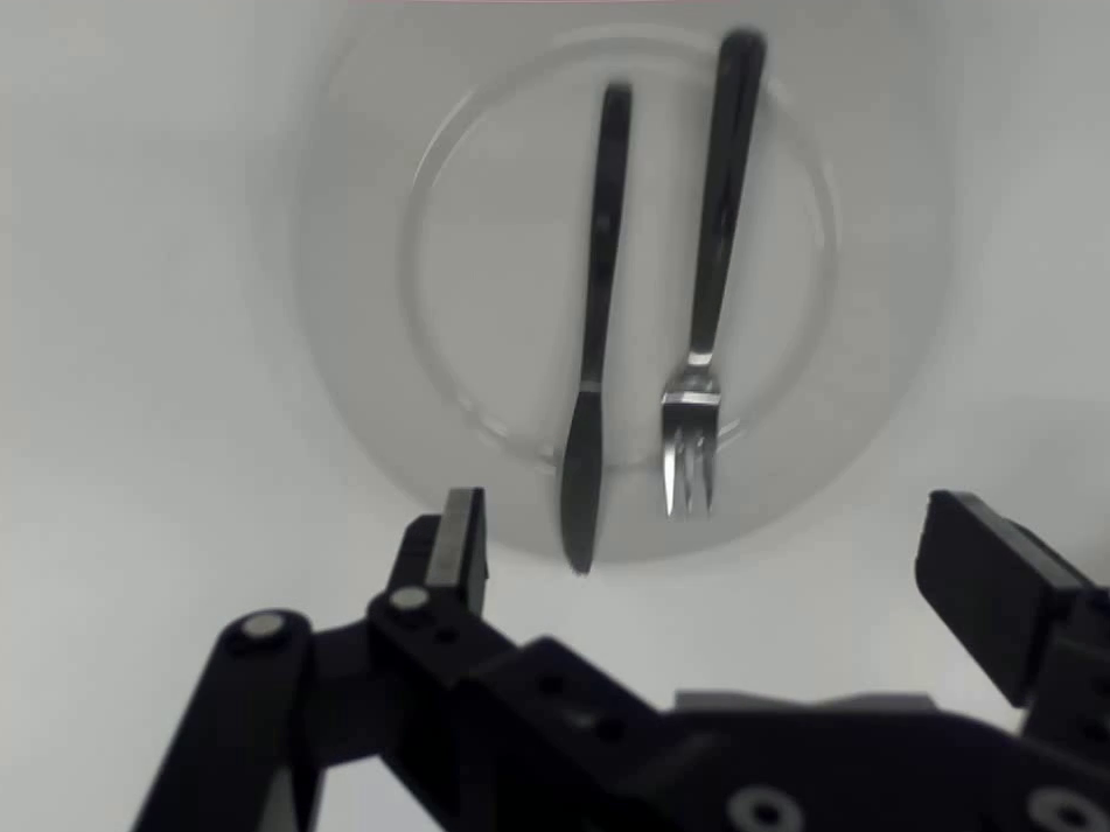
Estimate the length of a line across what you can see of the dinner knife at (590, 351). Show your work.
Actual size ≈ 21.3 cm
Edges: (573, 569), (613, 83)
Size in the image = √((613 − 573)² + (569 − 83)²) = 488 px
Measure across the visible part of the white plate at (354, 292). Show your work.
Actual size ≈ 25.9 cm
Edges: (298, 292), (947, 284)
Size in the image = √((947 − 298)² + (292 − 284)²) = 649 px
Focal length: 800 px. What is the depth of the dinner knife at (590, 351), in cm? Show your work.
Depth = focal length × actual size / size in the image = 800 × 21.3 / 488 = 34.9 cm
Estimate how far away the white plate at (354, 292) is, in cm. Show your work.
Depth = focal length × actual size / size in the image = 800 × 25.9 / 649 = 31.9 cm
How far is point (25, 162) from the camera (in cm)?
32.0
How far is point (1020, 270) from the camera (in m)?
0.334
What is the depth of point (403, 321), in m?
0.335
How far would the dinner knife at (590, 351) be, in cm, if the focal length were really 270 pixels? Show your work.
Depth = focal length × actual size / size in the image = 270 × 21.3 / 488 = 11.8 cm
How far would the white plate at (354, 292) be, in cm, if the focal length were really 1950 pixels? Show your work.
Depth = focal length × actual size / size in the image = 1950 × 25.9 / 649 = 77.8 cm
